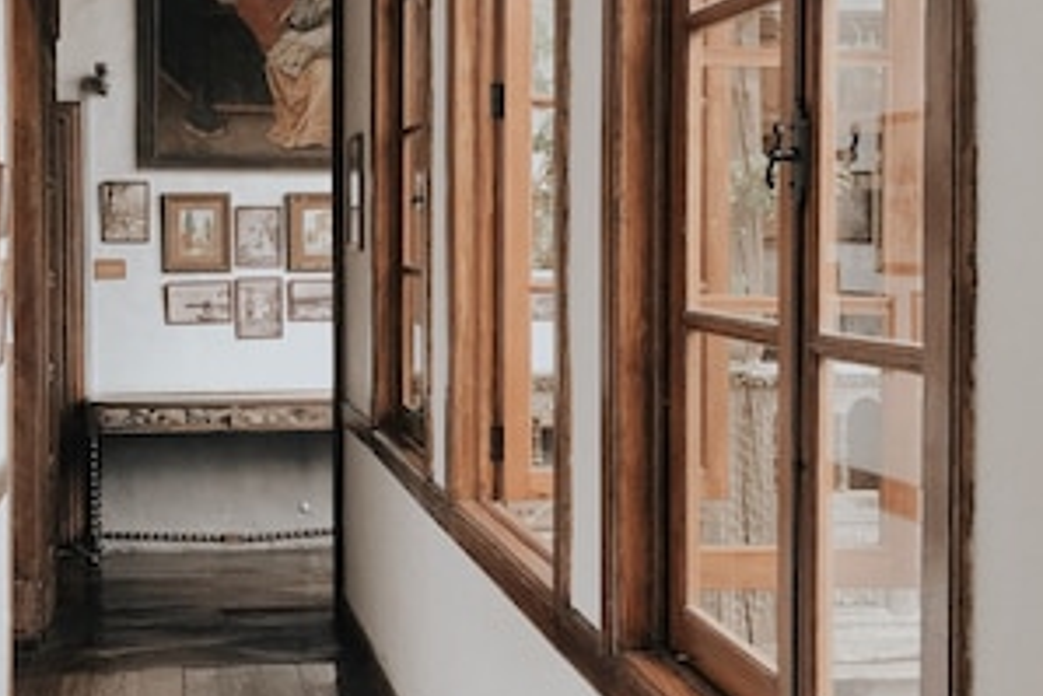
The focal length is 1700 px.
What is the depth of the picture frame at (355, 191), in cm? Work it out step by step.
Edge pixels: (355, 132), (355, 250)
Actual size ≈ 40.0 cm
Apparent size = 250 - 132 = 118 px
Depth = focal length × actual size / apparent size = 1700 × 40.0 / 118 = 576.3 cm
